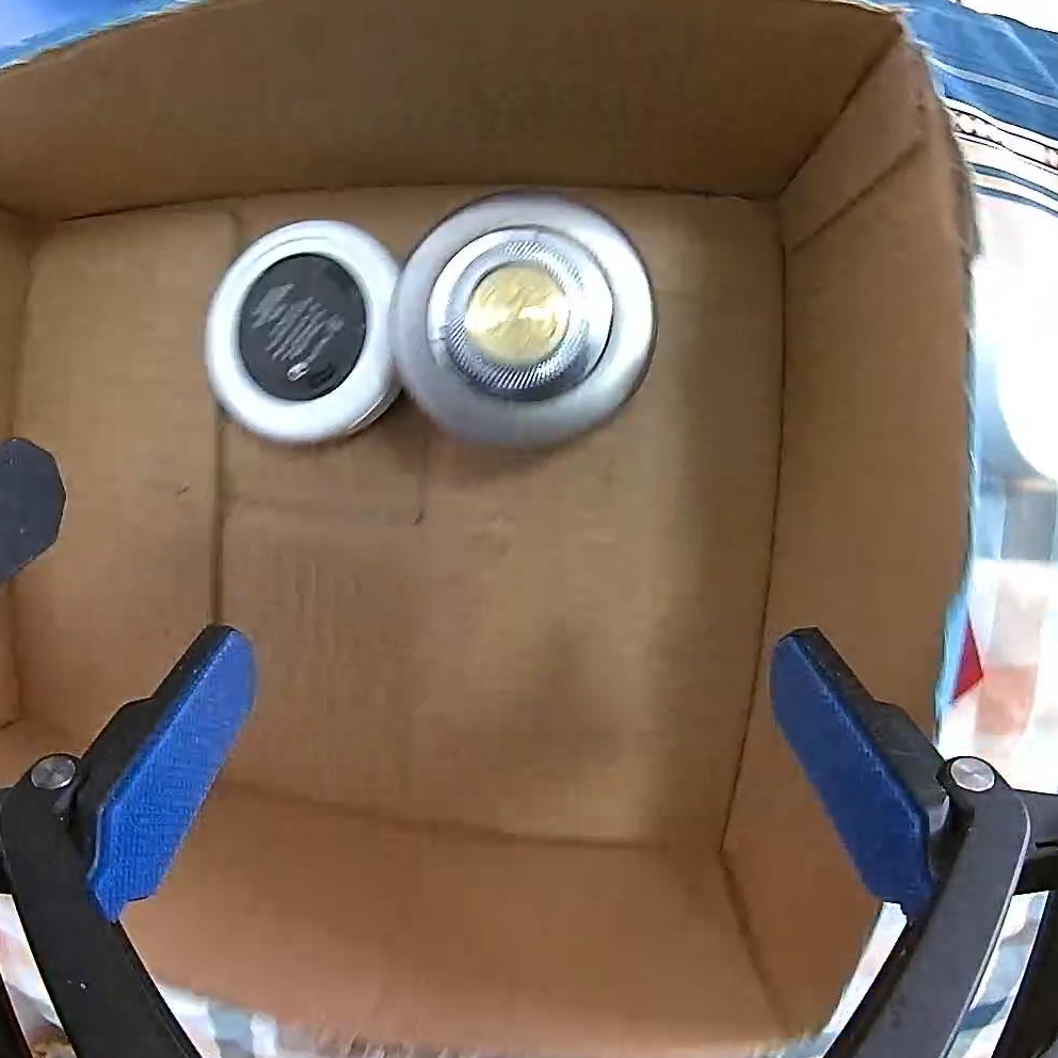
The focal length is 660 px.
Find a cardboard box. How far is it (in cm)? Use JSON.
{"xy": [512, 808], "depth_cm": 22.0}
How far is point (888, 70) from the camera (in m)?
0.116
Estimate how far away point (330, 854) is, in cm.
19.8
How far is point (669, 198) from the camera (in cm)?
21.3
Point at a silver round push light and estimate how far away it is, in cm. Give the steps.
Location: (524, 318)
Edge pixels: (393, 319), (654, 319)
Span in pixels = 654 - 393 = 261 px
Actual span ≈ 6.9 cm
Depth = focal length · actual span / span in pixels = 660 · 6.9 / 261 = 17.4 cm
